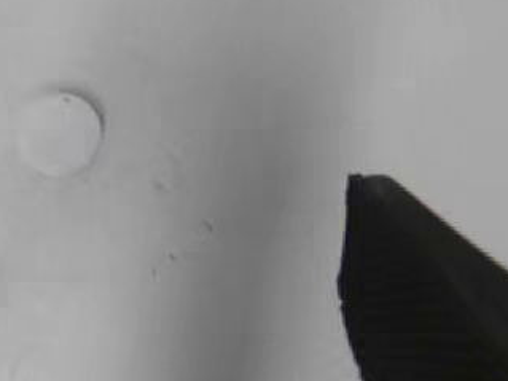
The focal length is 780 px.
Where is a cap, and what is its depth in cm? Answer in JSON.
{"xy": [61, 133], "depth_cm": 36.1}
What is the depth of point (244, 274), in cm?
35.4
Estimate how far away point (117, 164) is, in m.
0.360
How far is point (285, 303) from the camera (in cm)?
35.3
